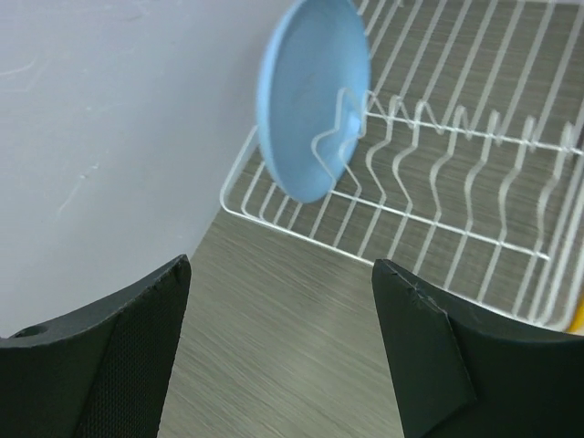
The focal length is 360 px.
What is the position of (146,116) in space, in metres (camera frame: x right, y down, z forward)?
(-0.155, -0.111, 0.378)

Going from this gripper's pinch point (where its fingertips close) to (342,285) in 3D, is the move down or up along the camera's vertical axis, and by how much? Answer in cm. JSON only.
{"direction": "down", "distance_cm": 5.3}

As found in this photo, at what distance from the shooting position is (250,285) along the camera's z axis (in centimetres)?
43.5

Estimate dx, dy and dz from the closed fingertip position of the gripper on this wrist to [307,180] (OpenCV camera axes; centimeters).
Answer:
(1.8, -6.0, 22.3)

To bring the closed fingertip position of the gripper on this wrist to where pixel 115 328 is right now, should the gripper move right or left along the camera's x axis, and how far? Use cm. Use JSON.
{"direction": "left", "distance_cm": 3.7}

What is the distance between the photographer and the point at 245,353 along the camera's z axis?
1.340 ft

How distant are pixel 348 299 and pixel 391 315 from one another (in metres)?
0.273

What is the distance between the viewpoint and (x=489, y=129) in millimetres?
390

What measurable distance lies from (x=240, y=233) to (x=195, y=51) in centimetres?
22.0

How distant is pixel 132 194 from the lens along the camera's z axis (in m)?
0.399

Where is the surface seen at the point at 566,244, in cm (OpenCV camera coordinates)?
(25.8, 2.2, 33.4)

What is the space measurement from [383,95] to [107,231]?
14.44 inches

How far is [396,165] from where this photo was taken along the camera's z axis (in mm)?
414

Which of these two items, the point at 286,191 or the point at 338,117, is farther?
the point at 338,117

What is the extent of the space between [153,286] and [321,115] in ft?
1.005

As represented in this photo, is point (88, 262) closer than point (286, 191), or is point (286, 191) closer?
point (286, 191)

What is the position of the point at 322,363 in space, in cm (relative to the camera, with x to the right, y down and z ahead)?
(3.1, 15.0, 37.5)

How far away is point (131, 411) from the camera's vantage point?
3.55 inches

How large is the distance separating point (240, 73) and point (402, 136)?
8.77 inches

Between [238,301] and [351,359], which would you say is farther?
[238,301]

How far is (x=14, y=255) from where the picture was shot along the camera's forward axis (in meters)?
0.323

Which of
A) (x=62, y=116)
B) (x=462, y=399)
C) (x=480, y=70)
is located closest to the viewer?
(x=462, y=399)

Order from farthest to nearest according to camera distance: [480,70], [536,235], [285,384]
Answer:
[480,70], [285,384], [536,235]

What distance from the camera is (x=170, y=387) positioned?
0.427m

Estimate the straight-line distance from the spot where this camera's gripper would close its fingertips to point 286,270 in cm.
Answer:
27.9

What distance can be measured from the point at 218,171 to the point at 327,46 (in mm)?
225

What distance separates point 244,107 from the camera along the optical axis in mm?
492
